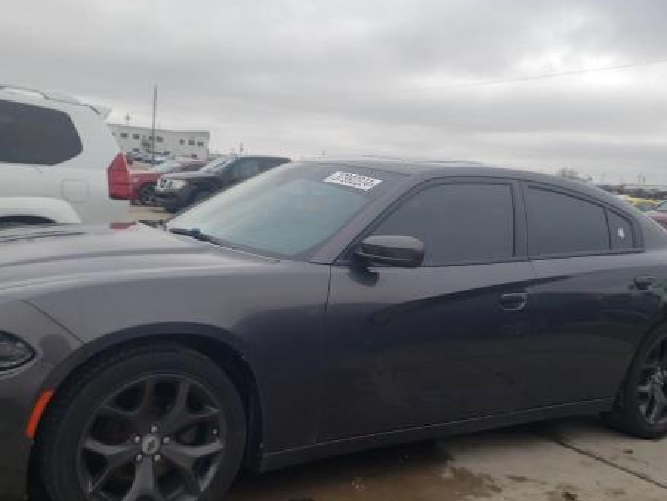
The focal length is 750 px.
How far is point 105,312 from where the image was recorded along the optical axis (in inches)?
100

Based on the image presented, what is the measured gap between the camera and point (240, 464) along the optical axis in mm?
3052

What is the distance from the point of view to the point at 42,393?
2415 mm

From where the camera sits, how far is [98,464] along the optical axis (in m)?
2.61

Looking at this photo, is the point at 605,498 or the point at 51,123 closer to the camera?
the point at 605,498

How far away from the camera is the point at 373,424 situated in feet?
10.6

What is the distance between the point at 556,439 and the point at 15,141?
179 inches

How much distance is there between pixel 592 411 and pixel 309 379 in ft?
6.39

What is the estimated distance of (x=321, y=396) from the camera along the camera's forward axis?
119 inches

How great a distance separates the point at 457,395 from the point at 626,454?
1.35 meters

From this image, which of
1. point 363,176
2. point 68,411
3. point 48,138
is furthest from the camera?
point 48,138

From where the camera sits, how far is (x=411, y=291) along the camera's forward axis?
3275 mm

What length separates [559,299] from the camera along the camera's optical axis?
12.4 feet

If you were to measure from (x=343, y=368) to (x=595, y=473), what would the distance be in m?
1.65

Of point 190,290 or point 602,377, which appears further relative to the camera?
point 602,377

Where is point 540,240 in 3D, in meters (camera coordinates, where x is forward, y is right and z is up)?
(3.89, 1.05, 0.05)

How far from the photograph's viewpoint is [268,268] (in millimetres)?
3029

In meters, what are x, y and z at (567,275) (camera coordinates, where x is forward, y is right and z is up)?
(3.85, 1.18, -0.13)

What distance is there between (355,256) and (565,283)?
4.12 feet

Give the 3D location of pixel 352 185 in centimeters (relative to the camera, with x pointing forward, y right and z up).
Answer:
(364, 9, 31)

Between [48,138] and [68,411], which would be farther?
[48,138]

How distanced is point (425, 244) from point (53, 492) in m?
1.90

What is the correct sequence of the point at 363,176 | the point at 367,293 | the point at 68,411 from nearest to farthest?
1. the point at 68,411
2. the point at 367,293
3. the point at 363,176
